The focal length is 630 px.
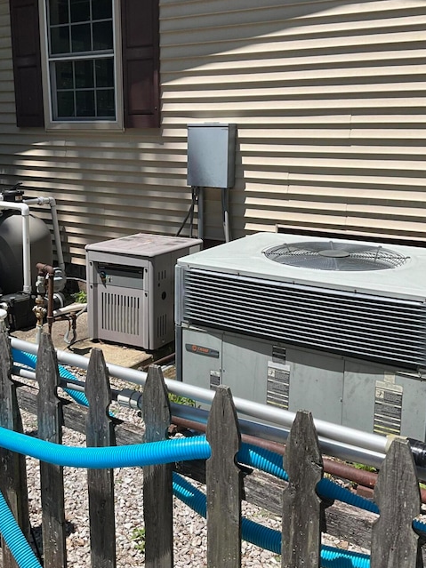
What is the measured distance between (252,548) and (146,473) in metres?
1.25

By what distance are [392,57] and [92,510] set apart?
13.5ft

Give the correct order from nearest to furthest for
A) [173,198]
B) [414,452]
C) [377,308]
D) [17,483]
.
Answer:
[414,452], [17,483], [377,308], [173,198]

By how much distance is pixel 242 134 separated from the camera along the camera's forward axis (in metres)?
5.69

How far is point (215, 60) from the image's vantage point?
5.71m

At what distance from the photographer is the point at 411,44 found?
473cm

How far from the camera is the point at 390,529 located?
1.45m

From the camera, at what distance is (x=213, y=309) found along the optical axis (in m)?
3.65

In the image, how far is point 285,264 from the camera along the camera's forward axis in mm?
3652

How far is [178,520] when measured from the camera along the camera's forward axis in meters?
3.11

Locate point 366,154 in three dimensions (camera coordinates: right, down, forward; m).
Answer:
(1.23, -1.04, 5.10)

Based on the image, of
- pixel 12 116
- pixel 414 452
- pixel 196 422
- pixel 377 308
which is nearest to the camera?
pixel 414 452

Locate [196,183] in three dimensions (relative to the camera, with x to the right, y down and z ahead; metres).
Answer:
(-0.15, -0.93, 5.81)

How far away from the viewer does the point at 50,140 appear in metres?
7.16

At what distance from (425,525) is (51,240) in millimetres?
6048

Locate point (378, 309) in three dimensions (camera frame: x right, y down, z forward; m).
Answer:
(0.80, 0.12, 3.13)

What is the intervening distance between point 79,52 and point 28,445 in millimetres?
5691

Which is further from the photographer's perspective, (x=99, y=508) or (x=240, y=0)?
(x=240, y=0)

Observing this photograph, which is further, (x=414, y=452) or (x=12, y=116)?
(x=12, y=116)

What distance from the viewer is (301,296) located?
3.33 meters

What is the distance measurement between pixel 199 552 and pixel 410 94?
3.63 meters

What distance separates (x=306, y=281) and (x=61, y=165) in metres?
4.62

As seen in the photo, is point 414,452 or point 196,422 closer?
point 414,452
